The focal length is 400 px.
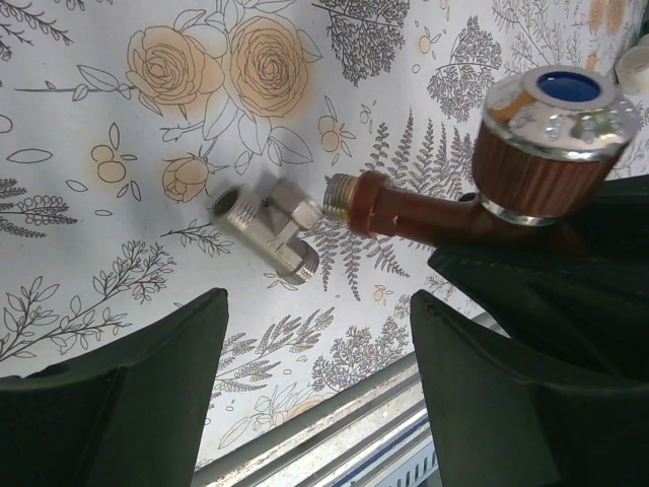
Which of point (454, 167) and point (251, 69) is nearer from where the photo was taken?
point (251, 69)

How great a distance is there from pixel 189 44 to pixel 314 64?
56mm

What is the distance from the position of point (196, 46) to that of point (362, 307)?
0.159 metres

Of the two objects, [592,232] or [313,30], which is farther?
[313,30]

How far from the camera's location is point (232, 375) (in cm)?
19.0

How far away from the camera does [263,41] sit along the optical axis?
0.157 metres

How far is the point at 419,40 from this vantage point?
0.209 meters

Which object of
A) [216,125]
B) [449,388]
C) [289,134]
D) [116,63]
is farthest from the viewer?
[289,134]

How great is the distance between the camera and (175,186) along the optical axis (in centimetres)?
15.1

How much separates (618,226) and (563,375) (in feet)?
0.290

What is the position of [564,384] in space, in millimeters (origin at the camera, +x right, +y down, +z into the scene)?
(40, 23, 66)

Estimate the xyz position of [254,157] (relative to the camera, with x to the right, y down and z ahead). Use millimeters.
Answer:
(-31, -39, 168)

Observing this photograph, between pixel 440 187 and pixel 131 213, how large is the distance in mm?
183

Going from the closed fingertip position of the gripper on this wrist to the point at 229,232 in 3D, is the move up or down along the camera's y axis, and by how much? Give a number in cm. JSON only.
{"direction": "up", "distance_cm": 2.5}

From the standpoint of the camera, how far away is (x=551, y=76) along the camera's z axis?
0.341 ft

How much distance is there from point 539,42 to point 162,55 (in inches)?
10.61

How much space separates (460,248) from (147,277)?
12.0 cm

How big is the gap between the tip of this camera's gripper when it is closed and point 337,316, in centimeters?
7.7

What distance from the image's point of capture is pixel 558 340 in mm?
138

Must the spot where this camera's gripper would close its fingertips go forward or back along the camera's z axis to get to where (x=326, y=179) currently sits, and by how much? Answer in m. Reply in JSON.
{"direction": "forward", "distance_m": 0.045}

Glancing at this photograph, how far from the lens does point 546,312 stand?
5.22 inches

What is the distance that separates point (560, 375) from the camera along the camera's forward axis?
0.072 m

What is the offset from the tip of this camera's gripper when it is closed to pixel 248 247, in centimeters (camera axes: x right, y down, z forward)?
(-3.1, -1.9, 2.7)

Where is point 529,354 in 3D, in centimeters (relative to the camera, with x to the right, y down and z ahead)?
(4.5, 2.4, 8.7)

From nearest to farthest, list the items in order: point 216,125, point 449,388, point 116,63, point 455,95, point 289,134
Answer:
point 449,388, point 116,63, point 216,125, point 289,134, point 455,95

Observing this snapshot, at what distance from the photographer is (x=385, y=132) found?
0.211 meters

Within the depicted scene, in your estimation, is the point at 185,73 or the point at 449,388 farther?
the point at 185,73
